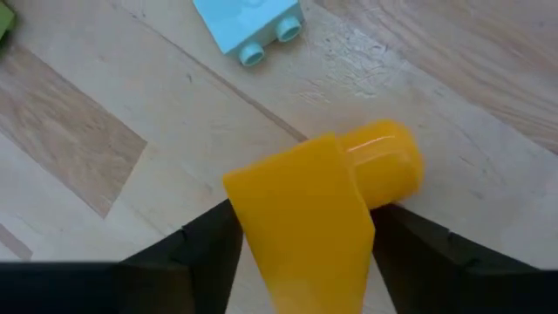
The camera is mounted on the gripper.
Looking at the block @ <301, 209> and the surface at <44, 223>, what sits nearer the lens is the block @ <301, 209>.
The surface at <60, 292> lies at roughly 3.6 cm from the camera.
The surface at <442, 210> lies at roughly 10.3 cm from the camera.
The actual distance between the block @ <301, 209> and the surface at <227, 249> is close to 2.4 cm.
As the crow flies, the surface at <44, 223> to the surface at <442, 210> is 18.8 cm.
